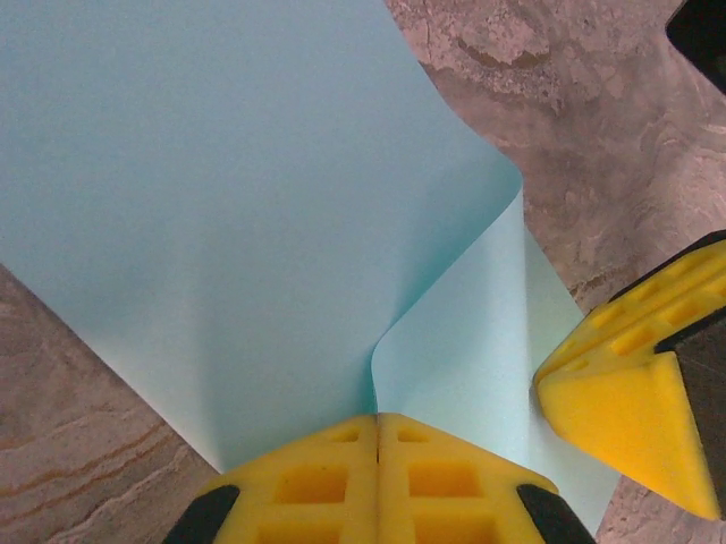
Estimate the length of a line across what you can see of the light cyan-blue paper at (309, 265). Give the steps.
Physical size ≈ 12.6 cm
Opposite edges: (7, 265), (549, 265)
Size in pixels = 549 − 7 = 542 px
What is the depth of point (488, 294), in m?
0.12
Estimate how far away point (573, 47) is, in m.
0.15
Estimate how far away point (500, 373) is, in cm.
11.6
